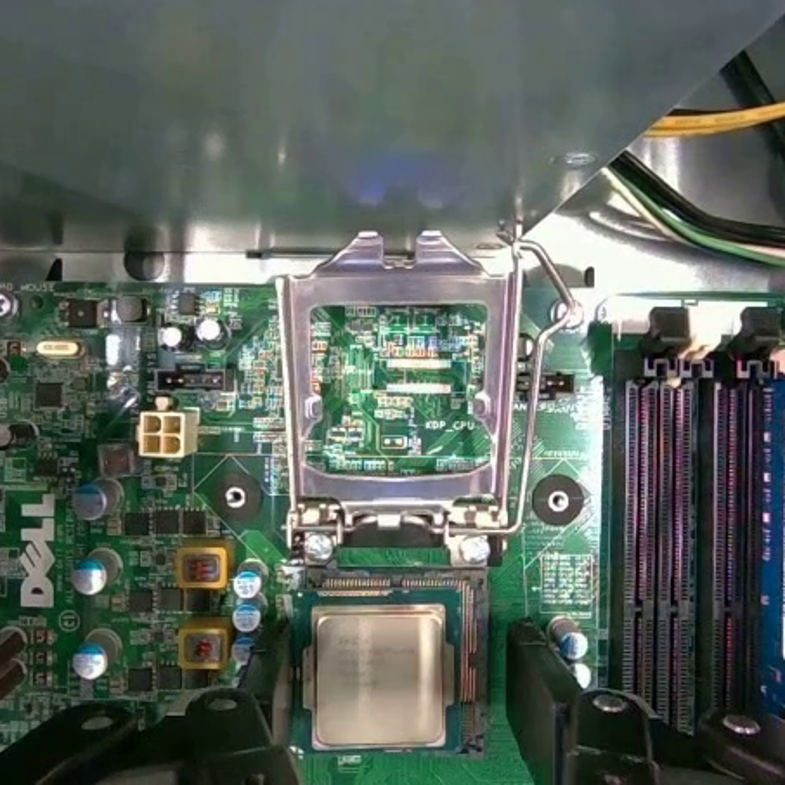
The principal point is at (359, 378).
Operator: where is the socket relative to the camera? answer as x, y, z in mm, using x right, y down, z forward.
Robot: (6, 48, 155)
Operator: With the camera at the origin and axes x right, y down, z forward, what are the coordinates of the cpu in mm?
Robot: (5, 67, 154)
